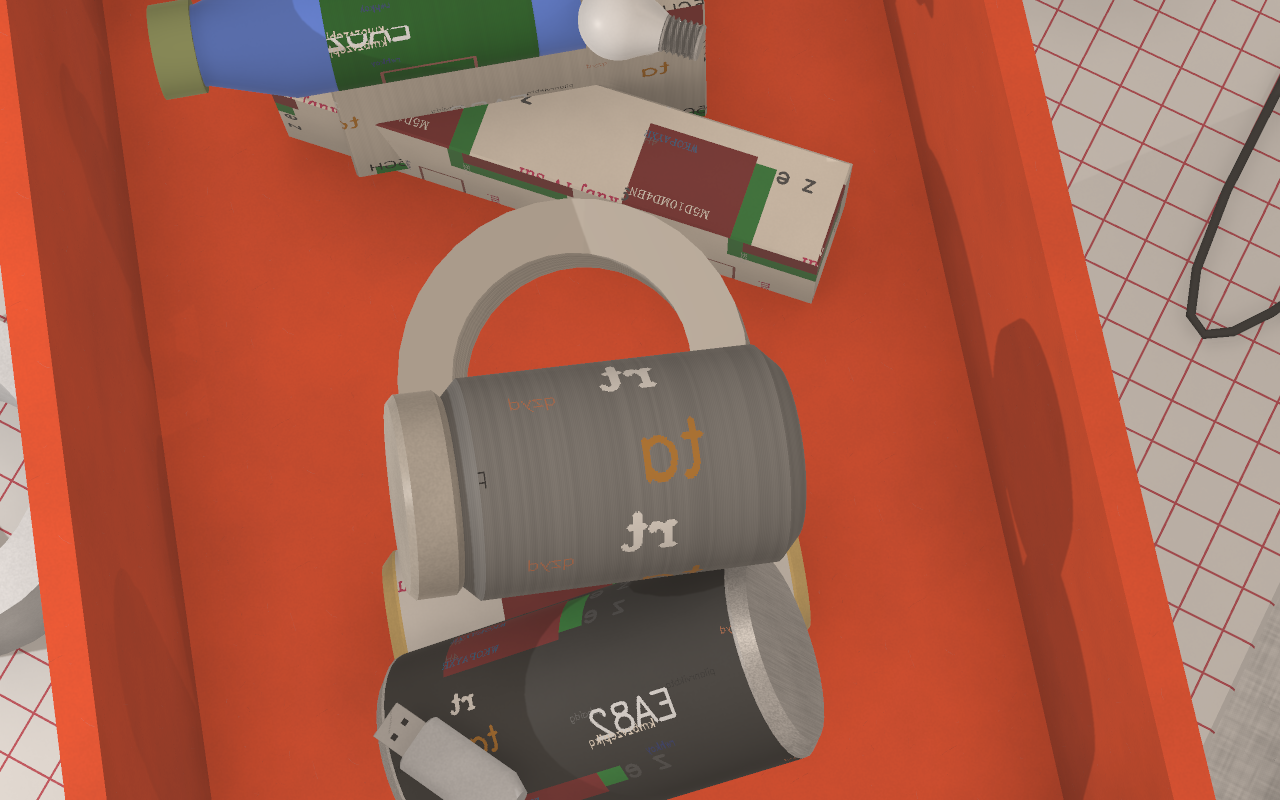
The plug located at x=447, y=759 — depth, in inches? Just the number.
28.2

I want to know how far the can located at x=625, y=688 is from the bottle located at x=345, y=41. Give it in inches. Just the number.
8.6

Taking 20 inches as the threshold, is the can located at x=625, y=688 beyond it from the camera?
yep

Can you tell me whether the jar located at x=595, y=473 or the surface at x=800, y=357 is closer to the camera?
jar located at x=595, y=473

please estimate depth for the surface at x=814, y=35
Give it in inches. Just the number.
35.1

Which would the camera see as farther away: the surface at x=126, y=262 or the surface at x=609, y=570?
surface at x=126, y=262

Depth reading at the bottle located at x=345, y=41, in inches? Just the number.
30.0

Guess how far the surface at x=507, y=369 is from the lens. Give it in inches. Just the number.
33.9

